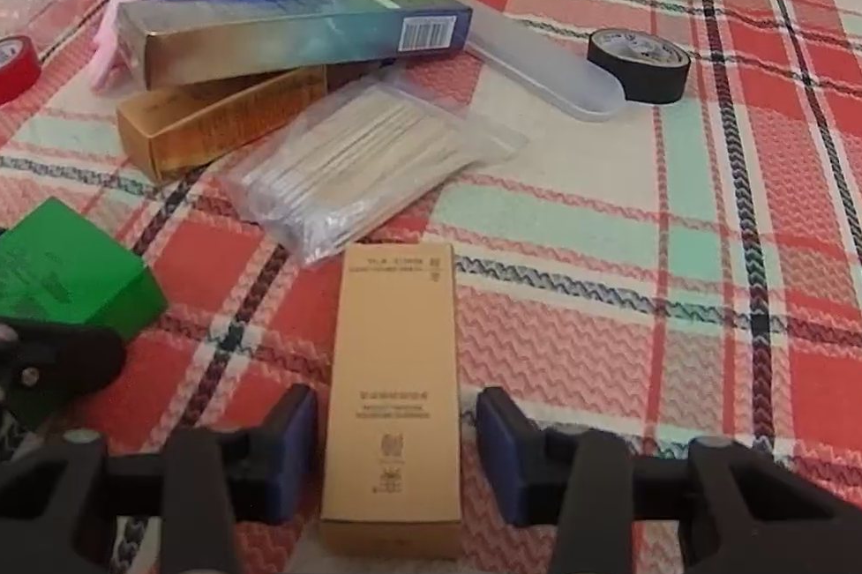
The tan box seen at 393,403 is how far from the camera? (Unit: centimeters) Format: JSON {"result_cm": 13.2}
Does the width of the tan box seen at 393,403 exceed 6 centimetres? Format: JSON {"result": false}
